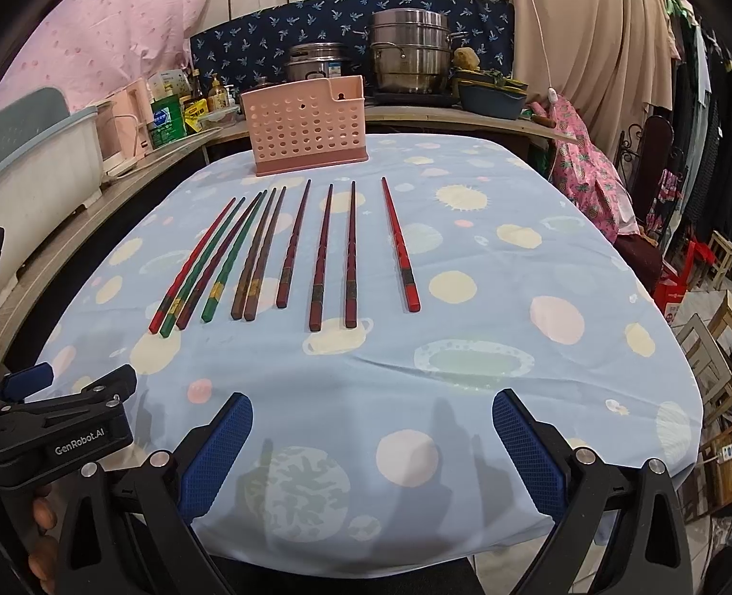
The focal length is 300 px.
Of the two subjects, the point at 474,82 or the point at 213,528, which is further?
the point at 474,82

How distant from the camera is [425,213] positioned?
292 millimetres

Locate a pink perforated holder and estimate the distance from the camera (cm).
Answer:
(305,126), 38.9 cm

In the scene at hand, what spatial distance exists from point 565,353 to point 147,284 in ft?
1.22

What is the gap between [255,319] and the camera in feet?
0.66

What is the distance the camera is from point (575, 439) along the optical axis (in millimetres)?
116

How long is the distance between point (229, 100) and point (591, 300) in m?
1.36

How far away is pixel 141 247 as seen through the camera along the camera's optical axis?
31.4 cm

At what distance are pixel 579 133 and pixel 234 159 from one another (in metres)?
1.10

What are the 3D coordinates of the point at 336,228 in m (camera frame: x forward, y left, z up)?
(0.281, 0.029, 0.066)

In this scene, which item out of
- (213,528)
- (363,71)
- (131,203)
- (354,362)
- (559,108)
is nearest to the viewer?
(213,528)

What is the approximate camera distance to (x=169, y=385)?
16.0 centimetres

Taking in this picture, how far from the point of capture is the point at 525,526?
0.295 feet

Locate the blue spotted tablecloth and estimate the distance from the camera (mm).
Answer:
[492, 288], 206 mm

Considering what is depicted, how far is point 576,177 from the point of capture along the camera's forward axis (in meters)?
0.74

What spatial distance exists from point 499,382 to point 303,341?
0.397ft

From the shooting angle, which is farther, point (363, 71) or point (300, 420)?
point (363, 71)

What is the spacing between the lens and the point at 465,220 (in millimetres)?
280

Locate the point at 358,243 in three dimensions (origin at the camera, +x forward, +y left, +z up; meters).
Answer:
(0.259, 0.006, 0.047)
